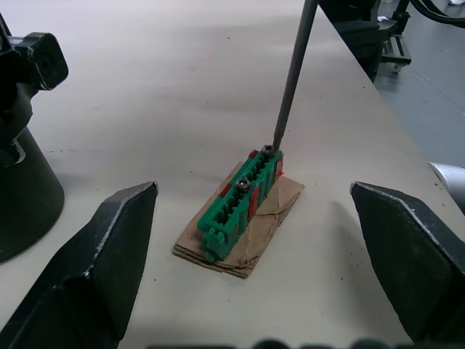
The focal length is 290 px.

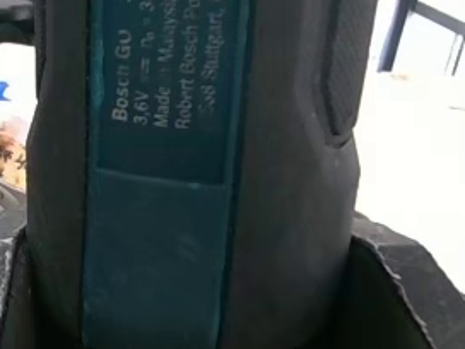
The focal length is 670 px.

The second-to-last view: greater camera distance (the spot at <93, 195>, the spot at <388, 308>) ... The spot at <93, 195>
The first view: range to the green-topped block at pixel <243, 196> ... 9.8 centimetres
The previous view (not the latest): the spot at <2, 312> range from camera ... 8.1 centimetres
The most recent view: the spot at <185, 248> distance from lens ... 6.6 centimetres
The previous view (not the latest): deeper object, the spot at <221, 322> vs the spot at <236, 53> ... The spot at <236, 53>
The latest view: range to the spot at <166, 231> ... 6.5 centimetres
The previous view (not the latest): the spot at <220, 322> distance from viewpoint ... 8.1 centimetres
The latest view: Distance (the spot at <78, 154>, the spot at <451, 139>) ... 56.3 centimetres
